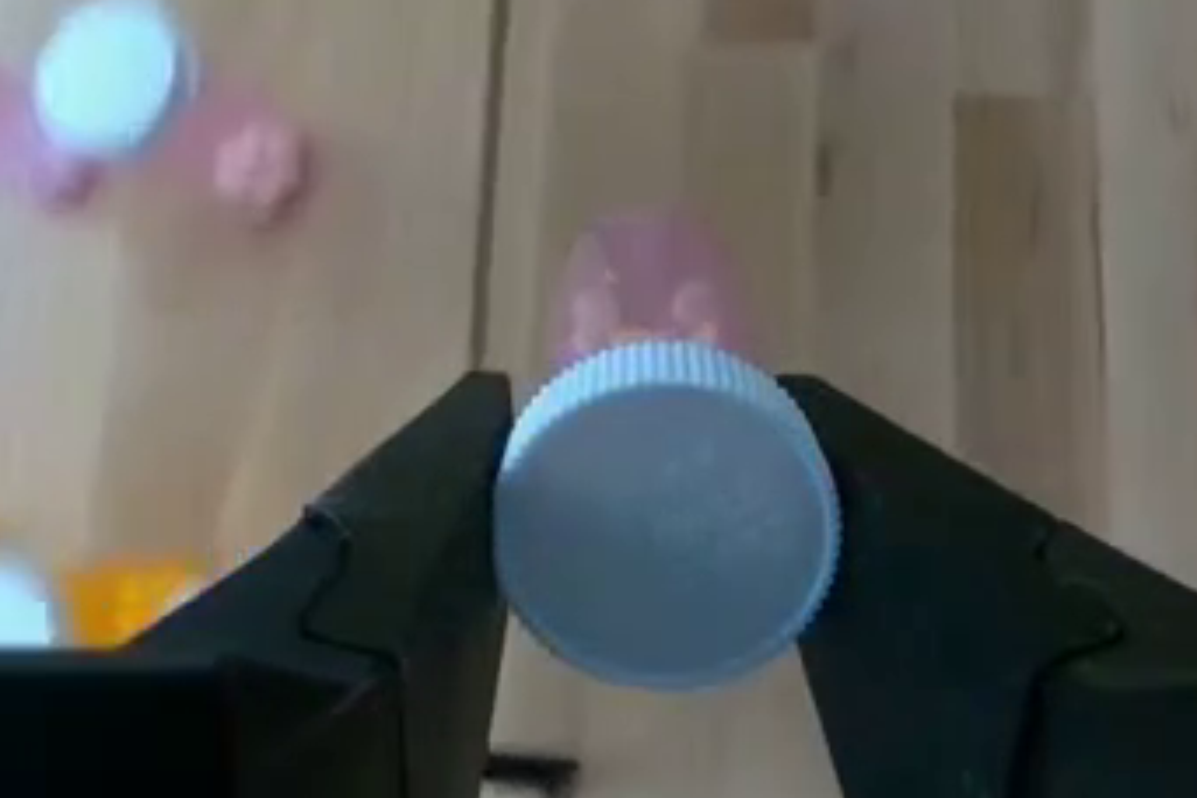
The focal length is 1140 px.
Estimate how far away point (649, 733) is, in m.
0.345
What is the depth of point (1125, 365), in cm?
34.0
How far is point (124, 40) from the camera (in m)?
0.190
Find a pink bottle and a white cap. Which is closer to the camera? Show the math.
Pink bottle: at (134, 106), depth ≈ 18.7 cm
White cap: at (663, 484), depth ≈ 8.4 cm
Compare the depths: 8.4 < 18.7
Closer to the camera: white cap
